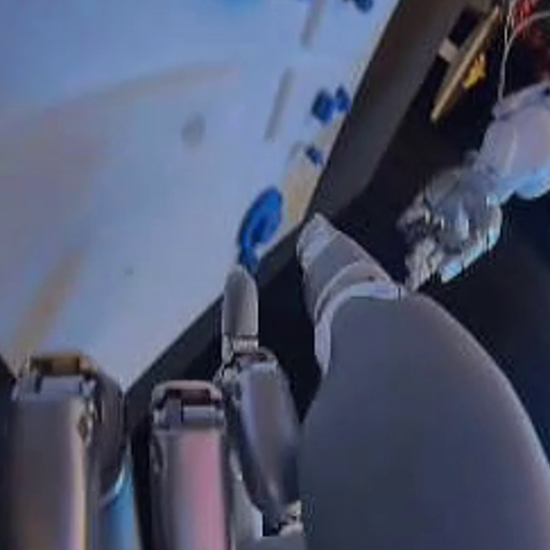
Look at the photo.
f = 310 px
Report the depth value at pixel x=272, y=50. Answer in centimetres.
18.4
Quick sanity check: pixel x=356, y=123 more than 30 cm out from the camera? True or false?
True
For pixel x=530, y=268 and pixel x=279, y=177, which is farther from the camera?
pixel x=530, y=268
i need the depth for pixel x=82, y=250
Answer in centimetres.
14.1
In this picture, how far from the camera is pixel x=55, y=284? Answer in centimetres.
13.3
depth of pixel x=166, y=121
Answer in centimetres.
14.9
